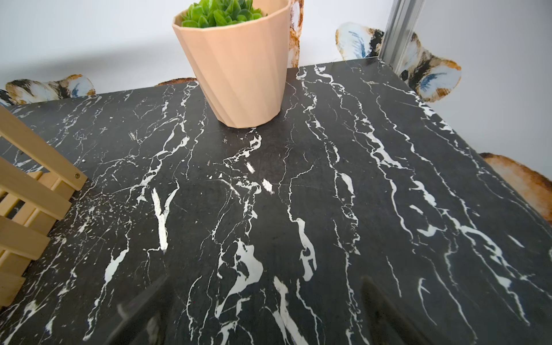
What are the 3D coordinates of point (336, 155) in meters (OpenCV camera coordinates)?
(0.083, -0.021, 0.234)

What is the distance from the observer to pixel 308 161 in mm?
233

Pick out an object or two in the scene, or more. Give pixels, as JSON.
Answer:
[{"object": "shelves", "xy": [26, 191]}]

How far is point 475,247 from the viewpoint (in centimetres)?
15.8

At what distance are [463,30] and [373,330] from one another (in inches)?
15.33

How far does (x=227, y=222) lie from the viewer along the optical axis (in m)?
0.194

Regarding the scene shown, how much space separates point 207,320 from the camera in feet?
0.479

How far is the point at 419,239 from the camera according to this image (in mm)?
165

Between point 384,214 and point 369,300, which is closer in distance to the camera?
point 369,300

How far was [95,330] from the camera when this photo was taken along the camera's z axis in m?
0.149

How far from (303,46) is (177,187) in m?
0.360

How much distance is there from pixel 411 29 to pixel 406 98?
17.1cm

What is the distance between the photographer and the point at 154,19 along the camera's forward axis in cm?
35.6

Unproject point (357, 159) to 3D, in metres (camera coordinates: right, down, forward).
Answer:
(0.106, -0.017, 0.227)

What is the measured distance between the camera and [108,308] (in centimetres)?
15.8

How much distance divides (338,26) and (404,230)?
1.247ft

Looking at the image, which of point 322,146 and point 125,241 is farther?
point 322,146

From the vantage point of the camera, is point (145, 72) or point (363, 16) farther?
point (145, 72)
